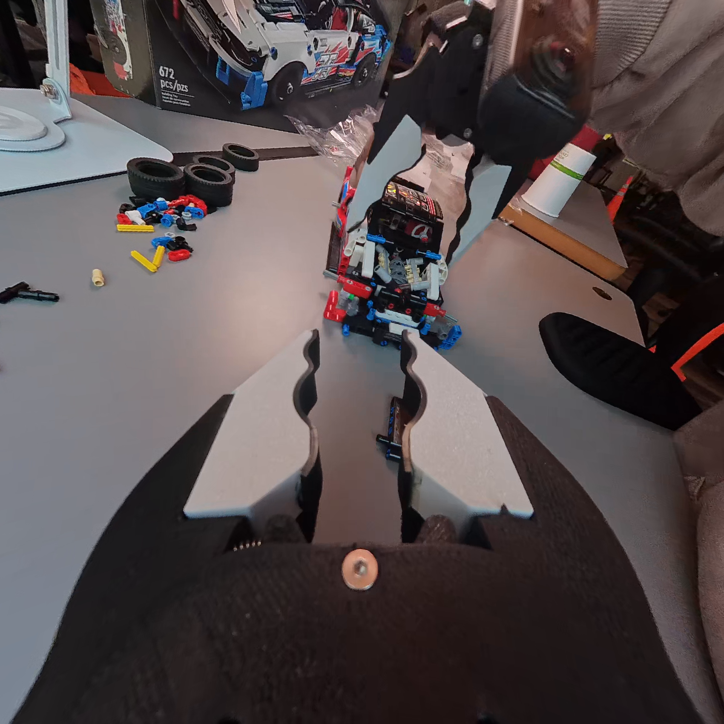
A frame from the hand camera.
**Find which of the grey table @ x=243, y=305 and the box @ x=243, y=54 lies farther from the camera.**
box

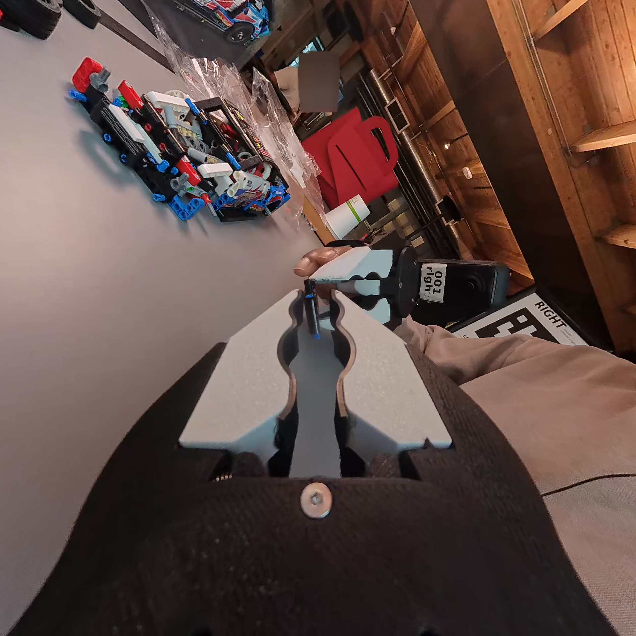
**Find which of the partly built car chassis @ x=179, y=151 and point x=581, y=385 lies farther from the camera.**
point x=581, y=385

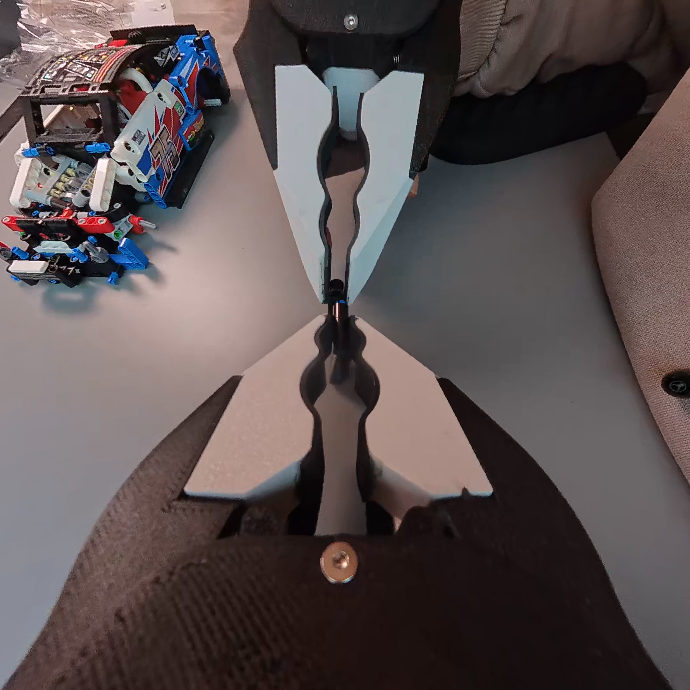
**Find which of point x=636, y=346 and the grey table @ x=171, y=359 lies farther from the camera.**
grey table @ x=171, y=359

